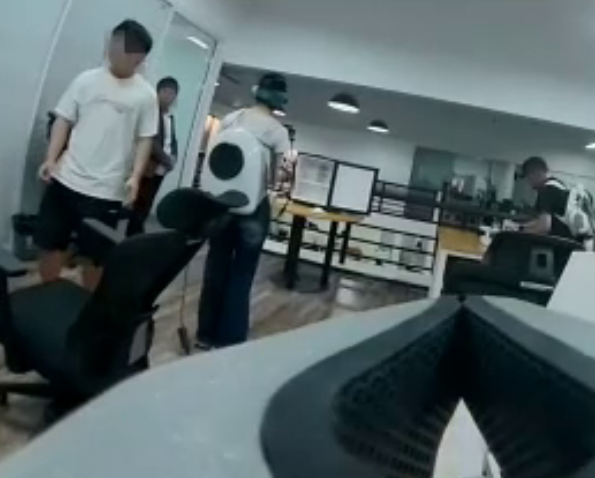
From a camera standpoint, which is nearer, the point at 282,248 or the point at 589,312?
the point at 589,312

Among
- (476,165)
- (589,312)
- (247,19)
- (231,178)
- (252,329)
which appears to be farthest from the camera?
(476,165)

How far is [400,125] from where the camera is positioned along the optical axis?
5483mm

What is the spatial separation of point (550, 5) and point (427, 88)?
1855mm

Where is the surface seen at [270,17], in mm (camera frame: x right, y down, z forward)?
(-517, -2595, 3924)

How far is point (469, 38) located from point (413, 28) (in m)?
0.654

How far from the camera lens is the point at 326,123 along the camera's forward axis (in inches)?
244.03

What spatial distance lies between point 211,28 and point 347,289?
10.582ft

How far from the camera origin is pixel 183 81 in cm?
388.3

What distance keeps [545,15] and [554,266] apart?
3725 mm

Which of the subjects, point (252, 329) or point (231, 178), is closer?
point (231, 178)

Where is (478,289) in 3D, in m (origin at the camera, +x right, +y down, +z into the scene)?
(0.477, 0.165, 0.907)

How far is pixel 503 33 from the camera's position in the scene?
2883 millimetres

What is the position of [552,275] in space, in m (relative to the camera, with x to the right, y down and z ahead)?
(0.628, 0.138, 0.763)

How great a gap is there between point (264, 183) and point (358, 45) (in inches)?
102.40

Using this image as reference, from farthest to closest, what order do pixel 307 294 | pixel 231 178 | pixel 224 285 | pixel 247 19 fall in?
pixel 247 19, pixel 307 294, pixel 224 285, pixel 231 178

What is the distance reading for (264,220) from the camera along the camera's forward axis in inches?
79.82

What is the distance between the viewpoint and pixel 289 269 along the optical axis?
138.10 inches

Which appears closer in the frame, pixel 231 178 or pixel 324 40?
pixel 231 178

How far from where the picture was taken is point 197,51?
12.615 ft

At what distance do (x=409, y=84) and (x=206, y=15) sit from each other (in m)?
2.440

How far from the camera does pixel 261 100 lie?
6.016 feet

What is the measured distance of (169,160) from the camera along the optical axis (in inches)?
131.60
